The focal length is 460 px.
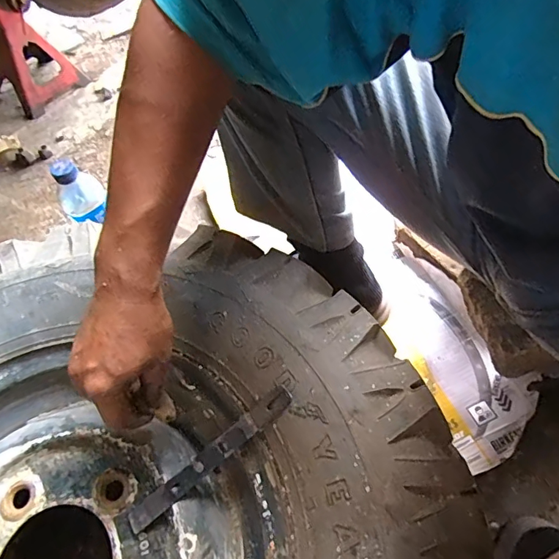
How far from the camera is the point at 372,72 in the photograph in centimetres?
34.6

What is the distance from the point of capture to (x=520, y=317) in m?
0.429

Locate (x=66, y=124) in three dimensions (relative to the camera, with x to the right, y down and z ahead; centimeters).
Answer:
(-46.0, -33.5, 99.9)

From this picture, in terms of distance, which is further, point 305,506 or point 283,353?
point 283,353

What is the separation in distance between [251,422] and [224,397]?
0.157 feet

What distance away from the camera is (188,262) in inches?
21.03

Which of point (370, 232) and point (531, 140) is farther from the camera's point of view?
point (370, 232)

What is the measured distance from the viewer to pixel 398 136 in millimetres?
432

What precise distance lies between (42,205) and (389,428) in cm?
76.6

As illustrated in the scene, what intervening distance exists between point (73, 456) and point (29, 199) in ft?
1.961

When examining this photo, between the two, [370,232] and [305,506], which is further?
[370,232]

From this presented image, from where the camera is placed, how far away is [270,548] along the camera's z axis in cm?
40.3

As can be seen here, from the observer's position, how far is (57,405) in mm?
536

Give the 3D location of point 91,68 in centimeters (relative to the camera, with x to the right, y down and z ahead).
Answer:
(-45.1, -50.7, 111.0)

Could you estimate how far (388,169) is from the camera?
1.505ft

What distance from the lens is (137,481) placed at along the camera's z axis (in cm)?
45.8

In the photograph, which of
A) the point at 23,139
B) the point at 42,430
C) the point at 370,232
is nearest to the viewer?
the point at 42,430

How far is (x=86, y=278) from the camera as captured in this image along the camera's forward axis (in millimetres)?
530

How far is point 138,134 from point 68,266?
0.888ft

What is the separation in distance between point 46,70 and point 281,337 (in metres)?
0.988

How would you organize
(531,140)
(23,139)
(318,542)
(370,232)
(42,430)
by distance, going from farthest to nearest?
(23,139) → (370,232) → (42,430) → (318,542) → (531,140)

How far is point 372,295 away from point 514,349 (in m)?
0.190

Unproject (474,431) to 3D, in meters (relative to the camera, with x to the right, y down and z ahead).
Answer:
(0.242, 0.189, 0.574)
